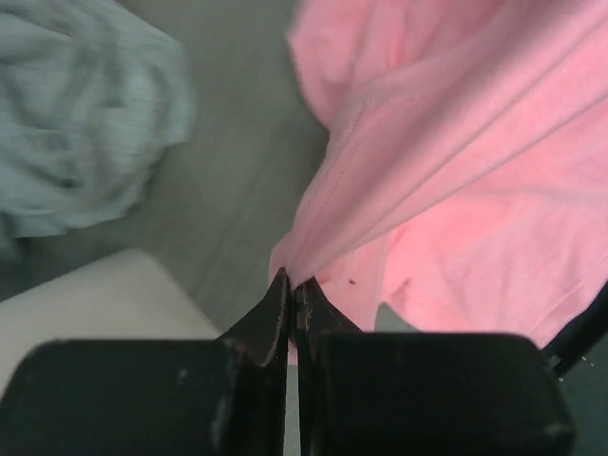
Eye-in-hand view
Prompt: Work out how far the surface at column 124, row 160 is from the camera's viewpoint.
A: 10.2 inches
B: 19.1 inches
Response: A

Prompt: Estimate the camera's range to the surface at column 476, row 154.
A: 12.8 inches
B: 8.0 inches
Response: B

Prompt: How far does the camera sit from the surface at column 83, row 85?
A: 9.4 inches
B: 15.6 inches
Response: A

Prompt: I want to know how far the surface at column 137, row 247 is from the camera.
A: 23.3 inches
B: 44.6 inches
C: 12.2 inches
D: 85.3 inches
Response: C

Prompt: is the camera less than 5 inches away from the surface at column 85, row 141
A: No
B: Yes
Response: A

